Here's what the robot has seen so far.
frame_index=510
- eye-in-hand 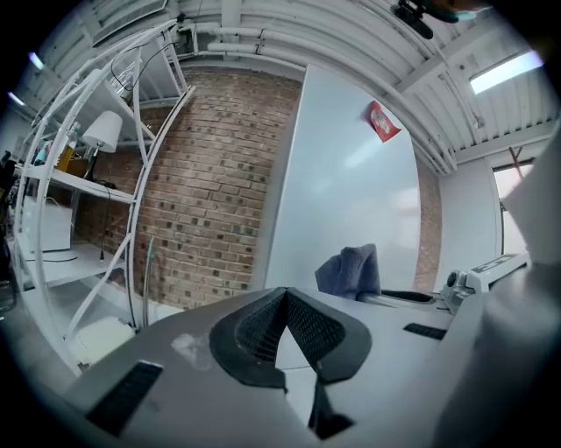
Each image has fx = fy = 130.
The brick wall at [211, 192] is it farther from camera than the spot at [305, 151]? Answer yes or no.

Yes.

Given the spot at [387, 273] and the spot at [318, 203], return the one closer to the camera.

spot at [318, 203]

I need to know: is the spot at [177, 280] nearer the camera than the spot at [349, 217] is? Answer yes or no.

No.

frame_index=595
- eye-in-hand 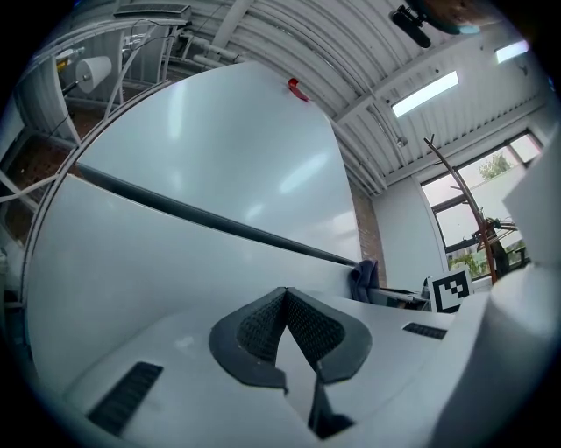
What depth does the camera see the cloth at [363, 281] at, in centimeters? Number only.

22.6

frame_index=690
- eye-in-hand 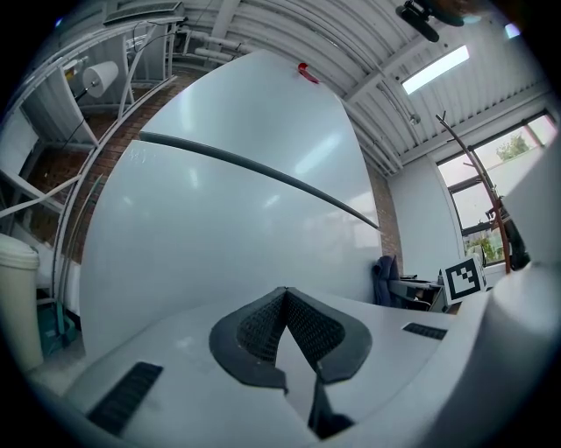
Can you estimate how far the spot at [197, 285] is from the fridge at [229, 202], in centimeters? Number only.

8.7

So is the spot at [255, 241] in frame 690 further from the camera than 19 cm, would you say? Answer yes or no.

No.

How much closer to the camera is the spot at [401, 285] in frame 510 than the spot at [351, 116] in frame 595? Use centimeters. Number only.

116.5

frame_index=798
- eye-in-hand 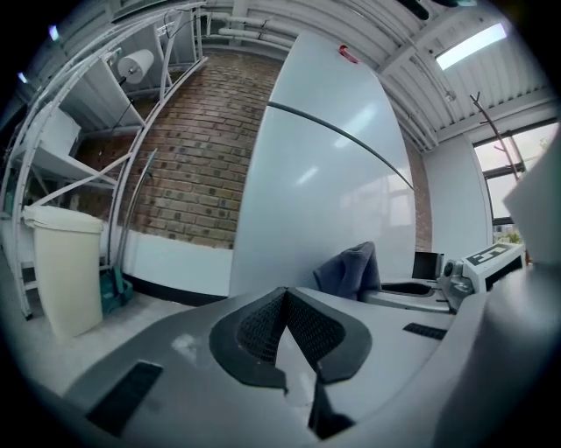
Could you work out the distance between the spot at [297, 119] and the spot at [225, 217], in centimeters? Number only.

66.6

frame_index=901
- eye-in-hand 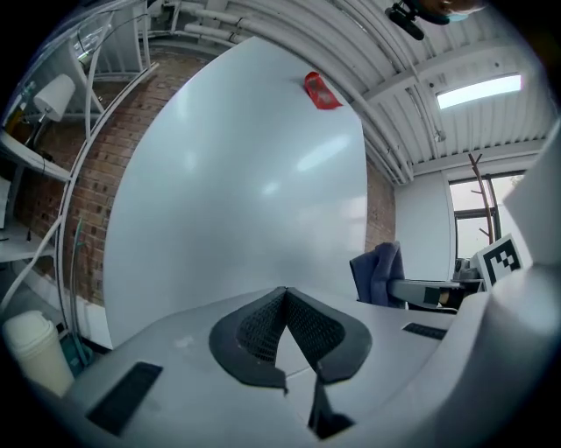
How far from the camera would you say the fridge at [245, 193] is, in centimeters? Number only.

17.3

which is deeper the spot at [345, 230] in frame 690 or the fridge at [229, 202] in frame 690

spot at [345, 230] in frame 690

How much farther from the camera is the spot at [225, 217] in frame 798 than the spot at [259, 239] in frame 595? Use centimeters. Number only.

58.2

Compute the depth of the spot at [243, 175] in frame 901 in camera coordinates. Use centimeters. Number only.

17.2

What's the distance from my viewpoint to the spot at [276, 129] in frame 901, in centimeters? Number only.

20.3

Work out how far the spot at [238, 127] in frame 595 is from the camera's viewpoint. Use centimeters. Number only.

18.1

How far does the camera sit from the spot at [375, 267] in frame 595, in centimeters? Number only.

23.5

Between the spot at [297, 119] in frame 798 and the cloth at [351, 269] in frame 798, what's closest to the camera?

cloth at [351, 269] in frame 798

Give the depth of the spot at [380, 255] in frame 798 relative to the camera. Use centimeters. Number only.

24.8

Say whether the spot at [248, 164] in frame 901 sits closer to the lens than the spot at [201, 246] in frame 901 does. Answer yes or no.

No.

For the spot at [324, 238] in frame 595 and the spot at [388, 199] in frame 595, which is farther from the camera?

spot at [388, 199] in frame 595

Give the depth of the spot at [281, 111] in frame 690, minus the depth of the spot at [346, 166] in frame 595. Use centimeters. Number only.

-189.2

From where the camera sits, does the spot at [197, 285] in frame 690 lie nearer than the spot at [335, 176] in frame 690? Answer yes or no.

Yes.

